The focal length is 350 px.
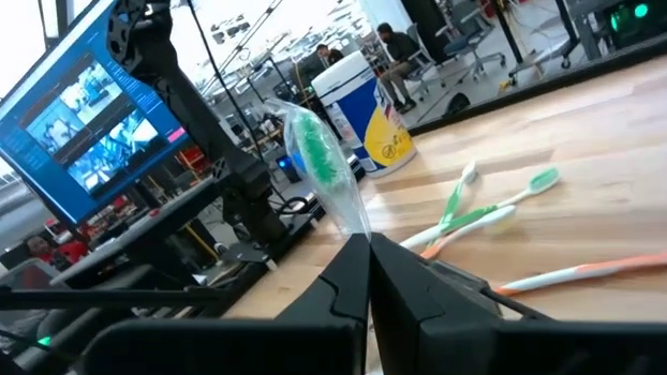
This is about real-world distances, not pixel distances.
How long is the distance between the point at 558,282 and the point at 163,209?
1027 mm

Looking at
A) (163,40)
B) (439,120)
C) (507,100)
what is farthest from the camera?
(439,120)

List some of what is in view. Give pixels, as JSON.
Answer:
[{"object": "plastic-wrapped green toothbrush", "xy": [319, 161]}]

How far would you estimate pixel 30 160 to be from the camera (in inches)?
44.33

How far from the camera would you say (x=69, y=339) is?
703mm

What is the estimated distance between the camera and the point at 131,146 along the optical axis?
1.056 metres

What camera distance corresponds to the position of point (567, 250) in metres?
0.258

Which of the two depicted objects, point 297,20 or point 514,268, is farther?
point 297,20

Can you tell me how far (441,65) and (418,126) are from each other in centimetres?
565.7

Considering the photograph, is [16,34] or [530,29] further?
[530,29]

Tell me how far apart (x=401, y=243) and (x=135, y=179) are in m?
1.017

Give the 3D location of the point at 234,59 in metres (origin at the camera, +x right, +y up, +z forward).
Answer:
(-1.521, 1.965, 5.321)

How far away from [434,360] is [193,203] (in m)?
1.069

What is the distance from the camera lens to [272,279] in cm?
53.2

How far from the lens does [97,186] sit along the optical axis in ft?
3.732

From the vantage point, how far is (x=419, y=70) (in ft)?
18.458

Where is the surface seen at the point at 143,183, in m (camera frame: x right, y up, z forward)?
(-0.647, 0.013, 1.177)

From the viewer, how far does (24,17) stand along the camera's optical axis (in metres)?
2.748
